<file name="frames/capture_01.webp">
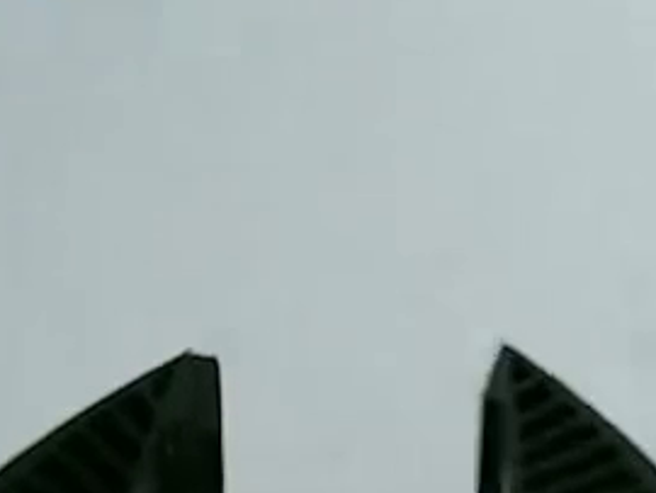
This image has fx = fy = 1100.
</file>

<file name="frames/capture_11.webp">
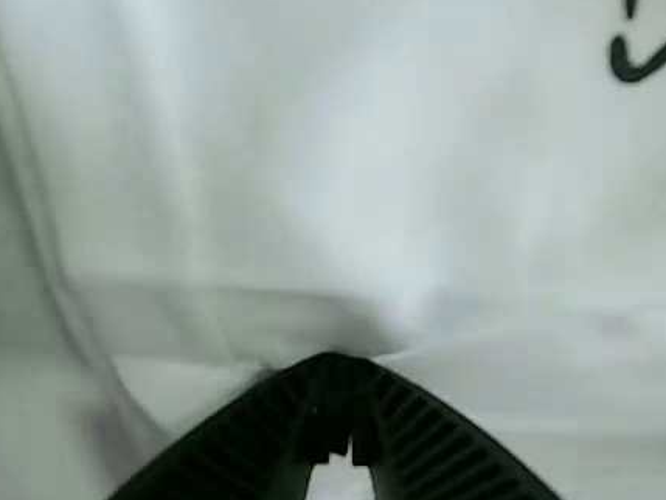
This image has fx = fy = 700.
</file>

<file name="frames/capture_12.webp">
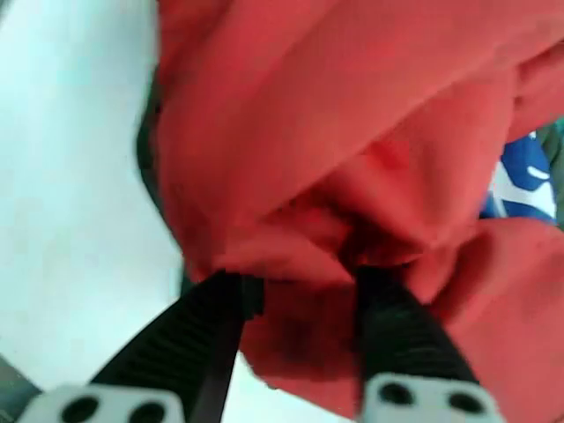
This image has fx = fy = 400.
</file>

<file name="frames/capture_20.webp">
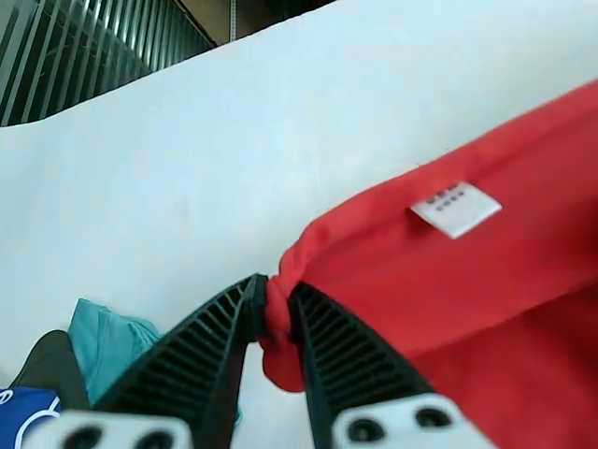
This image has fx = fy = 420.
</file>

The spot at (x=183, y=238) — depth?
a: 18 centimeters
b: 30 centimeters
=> b
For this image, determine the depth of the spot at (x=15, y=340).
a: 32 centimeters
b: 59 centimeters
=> a
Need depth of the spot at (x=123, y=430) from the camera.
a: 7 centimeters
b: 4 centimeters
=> a
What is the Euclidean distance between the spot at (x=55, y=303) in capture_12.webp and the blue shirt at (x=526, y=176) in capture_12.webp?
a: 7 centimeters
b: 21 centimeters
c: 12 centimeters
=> b
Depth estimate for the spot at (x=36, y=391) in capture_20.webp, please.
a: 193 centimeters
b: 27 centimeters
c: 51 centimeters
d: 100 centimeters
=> b
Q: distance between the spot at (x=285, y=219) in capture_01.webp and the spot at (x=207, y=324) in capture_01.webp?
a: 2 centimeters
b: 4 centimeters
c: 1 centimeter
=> b
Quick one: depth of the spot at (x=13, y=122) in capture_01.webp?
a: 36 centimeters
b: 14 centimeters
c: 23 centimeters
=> a
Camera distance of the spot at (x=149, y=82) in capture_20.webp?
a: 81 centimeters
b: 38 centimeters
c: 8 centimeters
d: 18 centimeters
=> b
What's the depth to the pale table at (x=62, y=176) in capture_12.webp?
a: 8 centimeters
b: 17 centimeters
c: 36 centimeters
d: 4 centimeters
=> b
